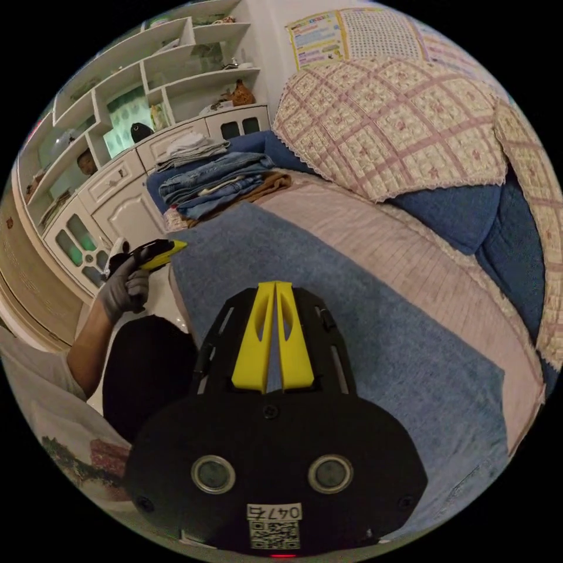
- Tell me the distance from the viewpoint to the spot at (309, 189). A rough figure will do. Don't use digits.
- twenty-nine inches
- How distant is the spot at (309, 189) from the spot at (361, 271)? A rough figure will do. Don't use digits.
- twenty-two inches
- Give me the range from the camera to the spot at (361, 271). A rough figure will do. Don't use digits.
- sixteen inches
- What is the Euclidean distance between the spot at (135, 234) and the spot at (301, 272)? A rough figure will do. Don't use digits.
- seventy-five inches
- What depth would a depth sensor at the camera report for the spot at (192, 272)? A rough figure will do. Don't use digits.
- twenty inches
- Tell me the distance between the camera and the spot at (174, 160). A rough figure will do. Don't use digits.
- thirty-one inches
- Depth reading at the spot at (135, 234)? A rough figure will do. Don't use digits.
- fifty-two inches
